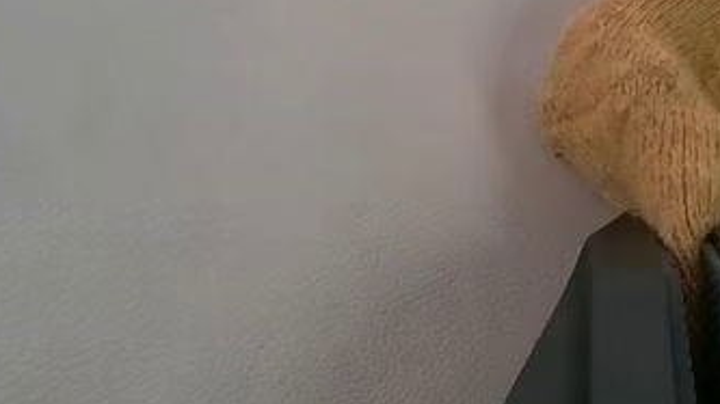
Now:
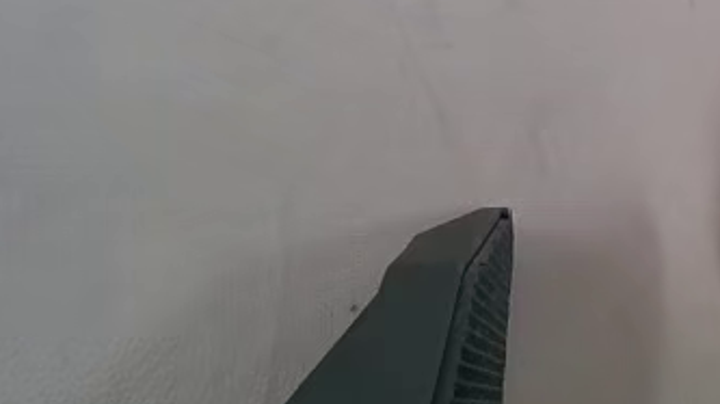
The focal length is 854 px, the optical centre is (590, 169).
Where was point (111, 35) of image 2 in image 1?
out of view
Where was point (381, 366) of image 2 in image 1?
on the gripper
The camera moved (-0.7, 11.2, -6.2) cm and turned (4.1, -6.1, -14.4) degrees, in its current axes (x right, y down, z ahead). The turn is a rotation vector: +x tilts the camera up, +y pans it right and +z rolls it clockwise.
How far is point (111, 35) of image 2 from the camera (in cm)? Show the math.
In image 1: out of view, so can't triangulate
Depth ≈ 8.9 cm
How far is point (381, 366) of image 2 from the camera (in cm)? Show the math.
In image 1: it moves with the camera, so can't triangulate
Depth ≈ 7.7 cm
